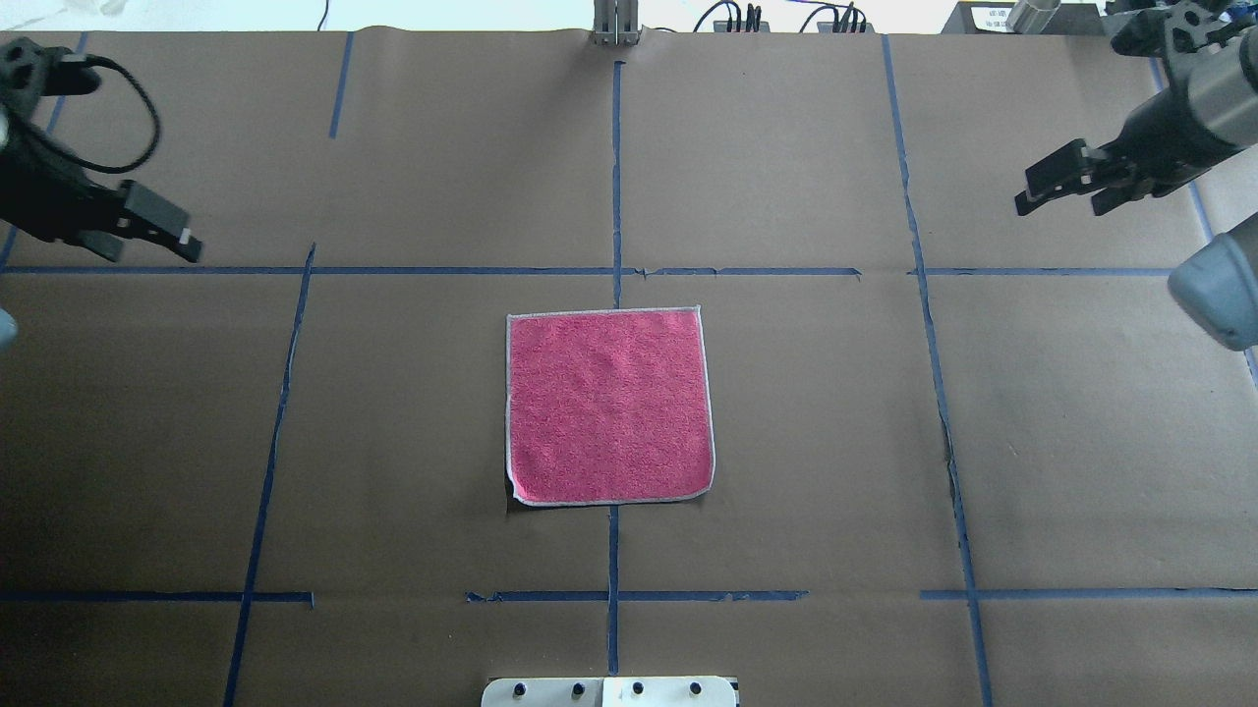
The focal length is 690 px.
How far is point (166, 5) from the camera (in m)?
1.196
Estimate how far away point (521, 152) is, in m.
0.964
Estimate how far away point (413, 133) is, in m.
0.971
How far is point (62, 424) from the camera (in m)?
0.819
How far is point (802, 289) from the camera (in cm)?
89.0
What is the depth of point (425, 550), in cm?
76.7
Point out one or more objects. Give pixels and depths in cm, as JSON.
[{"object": "black rectangular tray", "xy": [967, 18], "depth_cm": 110.5}, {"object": "small steel cup", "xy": [1026, 17], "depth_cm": 107.7}, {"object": "aluminium frame post", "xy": [615, 23], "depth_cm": 99.2}]
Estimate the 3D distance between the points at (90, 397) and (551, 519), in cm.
57.6
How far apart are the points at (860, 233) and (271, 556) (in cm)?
82.3
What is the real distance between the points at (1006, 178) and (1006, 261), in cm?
13.4
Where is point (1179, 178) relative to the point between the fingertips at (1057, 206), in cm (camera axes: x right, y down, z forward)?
2.1, 0.4, -13.0
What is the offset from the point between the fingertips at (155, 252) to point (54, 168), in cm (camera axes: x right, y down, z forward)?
1.7, -4.5, -13.6
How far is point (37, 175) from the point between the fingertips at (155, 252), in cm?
15.1
